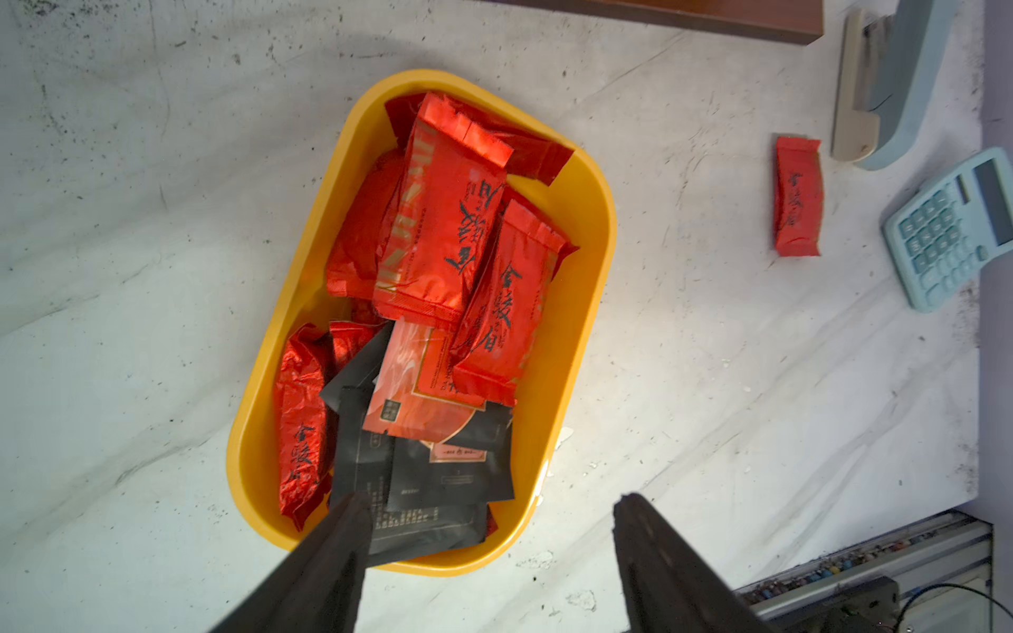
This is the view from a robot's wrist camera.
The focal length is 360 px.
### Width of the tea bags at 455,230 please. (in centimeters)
5.3

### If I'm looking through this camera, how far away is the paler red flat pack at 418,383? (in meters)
0.189

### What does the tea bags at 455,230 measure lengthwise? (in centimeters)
10.5

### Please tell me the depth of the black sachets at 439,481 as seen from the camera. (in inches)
7.7

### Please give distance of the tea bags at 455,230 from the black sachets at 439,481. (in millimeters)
128

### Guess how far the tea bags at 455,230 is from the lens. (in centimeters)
18.7

